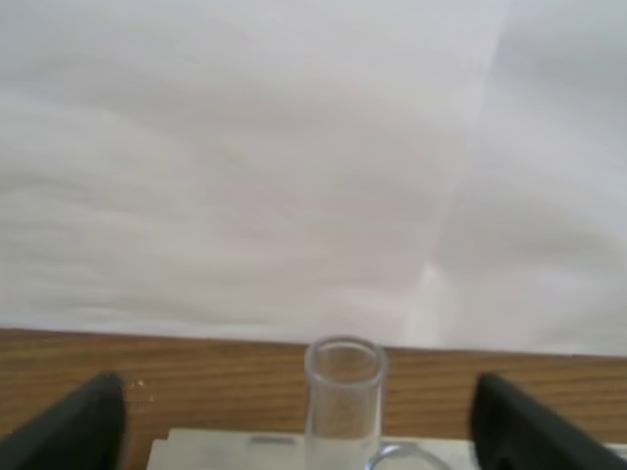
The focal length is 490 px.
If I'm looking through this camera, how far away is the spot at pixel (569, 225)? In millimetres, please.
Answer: approximately 275 millimetres
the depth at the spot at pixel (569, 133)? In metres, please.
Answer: approximately 0.250 metres
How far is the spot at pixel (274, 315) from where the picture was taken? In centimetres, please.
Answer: approximately 28.4 centimetres
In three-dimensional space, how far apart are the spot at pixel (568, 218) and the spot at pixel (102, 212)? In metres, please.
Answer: approximately 0.247 metres
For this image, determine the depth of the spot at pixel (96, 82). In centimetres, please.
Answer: approximately 21.6 centimetres
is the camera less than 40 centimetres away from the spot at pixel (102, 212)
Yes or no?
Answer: yes
